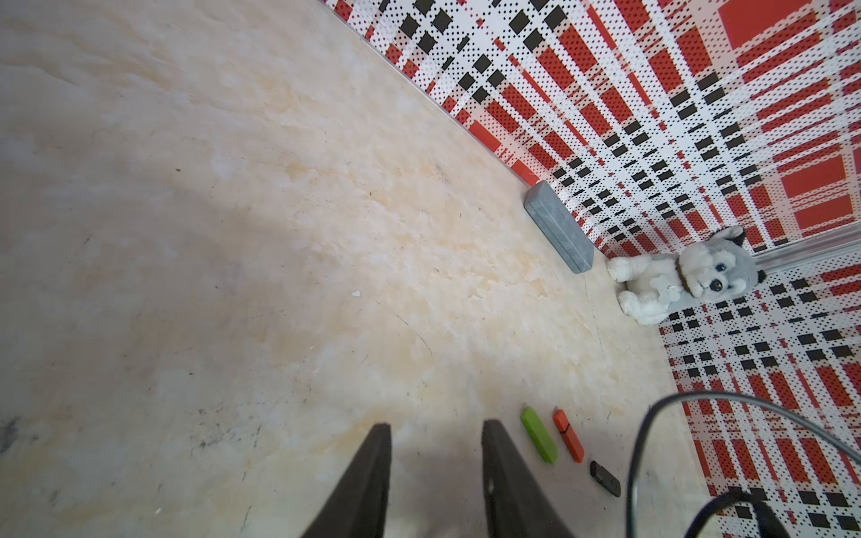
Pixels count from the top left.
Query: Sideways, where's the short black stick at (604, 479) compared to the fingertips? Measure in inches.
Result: Roughly 8.2 in to the right for the short black stick at (604, 479).
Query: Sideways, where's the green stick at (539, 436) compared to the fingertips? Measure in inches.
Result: Roughly 4.4 in to the right for the green stick at (539, 436).
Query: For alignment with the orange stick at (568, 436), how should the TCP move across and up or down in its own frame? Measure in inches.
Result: The alignment correction needed for the orange stick at (568, 436) in the gripper's frame is 6.2 in to the right and 9.5 in down.
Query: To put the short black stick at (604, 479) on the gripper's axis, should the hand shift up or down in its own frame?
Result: In the end effector's frame, pointing straight at the short black stick at (604, 479) requires the gripper to move down.
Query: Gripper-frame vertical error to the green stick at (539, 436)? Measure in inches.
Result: The up/down offset of the green stick at (539, 436) from the tool axis, in the gripper's own frame, is 8.3 in down.
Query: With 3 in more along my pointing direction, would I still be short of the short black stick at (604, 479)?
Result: Yes
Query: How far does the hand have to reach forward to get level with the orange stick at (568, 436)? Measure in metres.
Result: Still 0.172 m.
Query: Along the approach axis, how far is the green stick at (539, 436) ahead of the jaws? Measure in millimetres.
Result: That'd be 150 mm.
